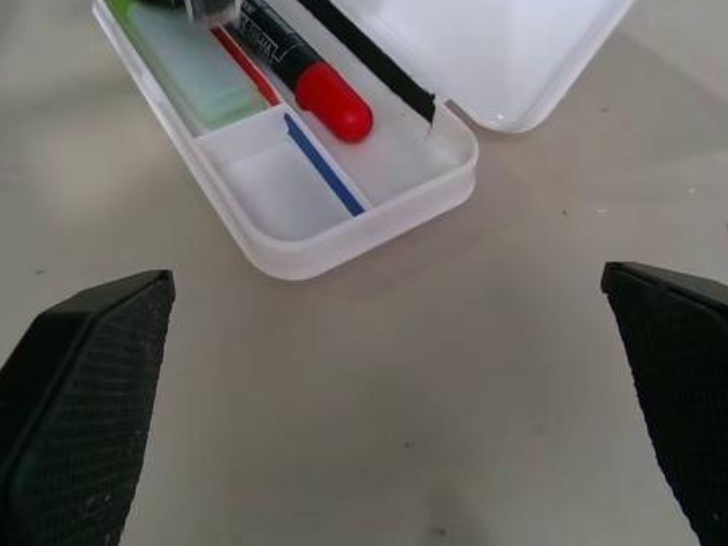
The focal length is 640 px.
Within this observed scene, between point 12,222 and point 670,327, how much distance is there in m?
0.214

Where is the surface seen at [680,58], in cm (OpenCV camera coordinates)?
(13.6, -9.2, 27.2)

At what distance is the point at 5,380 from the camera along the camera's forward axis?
6.4 centimetres

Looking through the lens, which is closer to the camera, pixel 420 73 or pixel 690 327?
pixel 690 327

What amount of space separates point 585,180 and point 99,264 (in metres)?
0.176

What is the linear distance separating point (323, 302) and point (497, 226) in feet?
0.222

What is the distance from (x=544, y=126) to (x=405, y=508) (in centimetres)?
15.7

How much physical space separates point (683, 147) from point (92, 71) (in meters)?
0.246

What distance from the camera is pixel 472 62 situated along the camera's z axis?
22.7cm

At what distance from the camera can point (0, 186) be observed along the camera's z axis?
22.8 centimetres

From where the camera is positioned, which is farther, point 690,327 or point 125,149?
point 125,149

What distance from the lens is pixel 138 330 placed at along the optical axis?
8.7 centimetres

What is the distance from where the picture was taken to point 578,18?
0.200 metres

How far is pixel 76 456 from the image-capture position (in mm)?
65

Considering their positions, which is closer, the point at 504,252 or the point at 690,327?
the point at 690,327

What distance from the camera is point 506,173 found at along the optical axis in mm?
239

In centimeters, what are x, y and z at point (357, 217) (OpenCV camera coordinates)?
(-0.2, -1.7, 19.8)

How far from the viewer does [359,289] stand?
21.0cm

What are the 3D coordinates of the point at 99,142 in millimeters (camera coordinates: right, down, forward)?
(-105, -52, 246)

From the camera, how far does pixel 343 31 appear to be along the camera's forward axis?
0.857 ft
